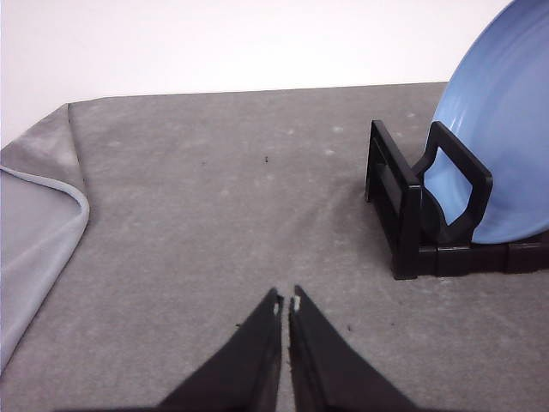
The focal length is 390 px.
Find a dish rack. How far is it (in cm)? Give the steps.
Pixel: (427, 246)
Opposite edges: (457, 137), (457, 275)
Apparent size = 275 - 137 = 138 px
Actual size ≈ 10.5 cm
Depth = focal length × actual size / apparent size = 390 × 10.5 / 138 = 29.7 cm
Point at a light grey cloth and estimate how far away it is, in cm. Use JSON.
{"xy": [226, 196], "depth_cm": 40.4}
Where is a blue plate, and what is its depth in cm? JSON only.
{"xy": [494, 102], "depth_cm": 33.9}
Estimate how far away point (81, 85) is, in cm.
70.6
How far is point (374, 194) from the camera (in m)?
0.368
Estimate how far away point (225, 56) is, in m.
0.683
